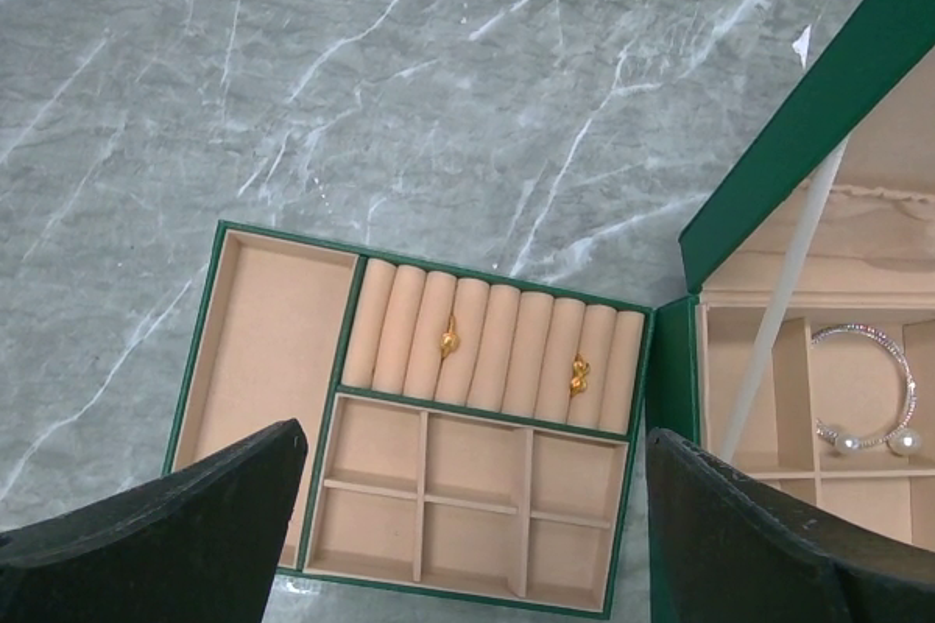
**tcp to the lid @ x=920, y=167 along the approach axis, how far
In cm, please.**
11.9 centimeters.

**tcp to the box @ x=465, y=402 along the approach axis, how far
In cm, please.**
9.3 centimeters.

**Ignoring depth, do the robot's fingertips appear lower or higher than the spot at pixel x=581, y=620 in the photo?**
Higher.

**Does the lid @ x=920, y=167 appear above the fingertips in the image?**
Yes.

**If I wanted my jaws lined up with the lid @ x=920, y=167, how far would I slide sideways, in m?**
Right: 0.161 meters.

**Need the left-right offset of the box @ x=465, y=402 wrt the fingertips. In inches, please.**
Left: 0.4 inches.

